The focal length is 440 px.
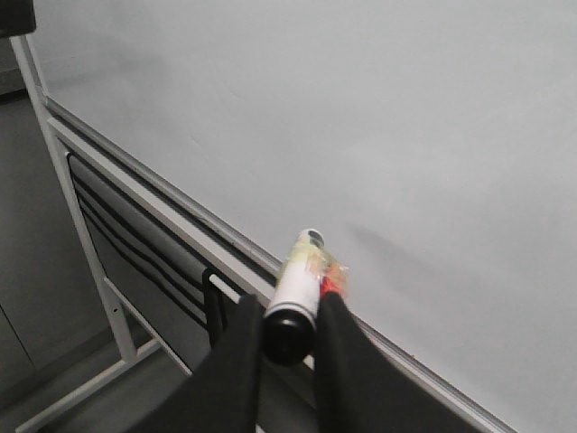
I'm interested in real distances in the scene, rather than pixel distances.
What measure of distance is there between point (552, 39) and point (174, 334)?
2.287 ft

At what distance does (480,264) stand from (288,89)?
0.161 m

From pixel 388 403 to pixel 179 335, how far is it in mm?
711

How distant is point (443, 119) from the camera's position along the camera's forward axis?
22.4 centimetres

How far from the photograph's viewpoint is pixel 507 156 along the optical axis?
209mm

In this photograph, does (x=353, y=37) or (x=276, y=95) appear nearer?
(x=353, y=37)

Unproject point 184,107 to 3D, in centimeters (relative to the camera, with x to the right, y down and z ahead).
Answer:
(-9.4, -9.9, 40.2)

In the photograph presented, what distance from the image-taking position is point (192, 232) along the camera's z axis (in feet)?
1.687

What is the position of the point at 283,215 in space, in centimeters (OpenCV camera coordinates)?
(-0.4, -0.1, 36.1)

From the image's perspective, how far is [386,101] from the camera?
244mm

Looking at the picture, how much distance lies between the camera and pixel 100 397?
4.012 ft

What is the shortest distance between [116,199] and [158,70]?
0.311 m

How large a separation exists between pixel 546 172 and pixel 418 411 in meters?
0.173

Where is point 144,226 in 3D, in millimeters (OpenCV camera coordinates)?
(-200, 14, 621)

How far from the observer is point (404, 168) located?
254 mm

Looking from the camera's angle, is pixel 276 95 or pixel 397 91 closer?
pixel 397 91

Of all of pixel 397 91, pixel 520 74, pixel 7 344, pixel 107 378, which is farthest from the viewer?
pixel 107 378

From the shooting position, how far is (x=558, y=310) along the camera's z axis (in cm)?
22.4

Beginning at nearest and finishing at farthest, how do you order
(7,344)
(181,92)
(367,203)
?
(367,203) → (181,92) → (7,344)

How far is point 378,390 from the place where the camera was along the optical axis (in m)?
0.071

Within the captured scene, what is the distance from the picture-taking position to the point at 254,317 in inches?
3.85

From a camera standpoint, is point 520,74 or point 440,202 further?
point 440,202

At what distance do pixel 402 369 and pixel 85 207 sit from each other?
65.0 cm
